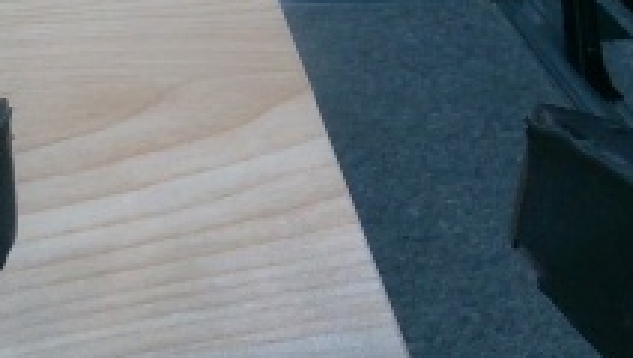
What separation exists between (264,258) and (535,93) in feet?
3.633

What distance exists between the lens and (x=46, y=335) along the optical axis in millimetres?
133

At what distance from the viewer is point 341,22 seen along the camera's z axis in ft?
4.174

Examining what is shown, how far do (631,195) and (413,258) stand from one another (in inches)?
33.33

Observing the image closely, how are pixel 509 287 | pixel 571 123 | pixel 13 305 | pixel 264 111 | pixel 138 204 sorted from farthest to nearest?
pixel 509 287 → pixel 264 111 → pixel 138 204 → pixel 13 305 → pixel 571 123

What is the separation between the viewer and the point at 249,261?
0.153 metres

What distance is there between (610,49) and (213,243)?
4.211 feet

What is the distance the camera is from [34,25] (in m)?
0.202

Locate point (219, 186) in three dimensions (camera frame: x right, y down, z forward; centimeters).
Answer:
(-2.5, 0.2, 16.6)

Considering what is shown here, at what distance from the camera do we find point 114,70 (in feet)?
0.628

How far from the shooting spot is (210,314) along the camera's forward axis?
14.2 cm

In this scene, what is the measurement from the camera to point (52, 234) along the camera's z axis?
0.490ft

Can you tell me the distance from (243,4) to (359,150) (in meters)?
0.821

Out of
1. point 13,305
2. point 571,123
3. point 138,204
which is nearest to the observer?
point 571,123

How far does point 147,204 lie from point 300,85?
0.207 feet

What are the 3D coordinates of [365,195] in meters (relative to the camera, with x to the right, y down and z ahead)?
(0.067, 0.022, 0.981)

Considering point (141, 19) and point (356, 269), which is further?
point (141, 19)

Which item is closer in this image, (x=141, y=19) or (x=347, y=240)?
(x=347, y=240)

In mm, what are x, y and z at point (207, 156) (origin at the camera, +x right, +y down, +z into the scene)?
(-29, -6, 173)

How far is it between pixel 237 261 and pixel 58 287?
0.041m

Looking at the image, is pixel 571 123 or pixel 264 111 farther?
pixel 264 111

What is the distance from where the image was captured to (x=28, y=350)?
130mm

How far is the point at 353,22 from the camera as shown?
1.276 m
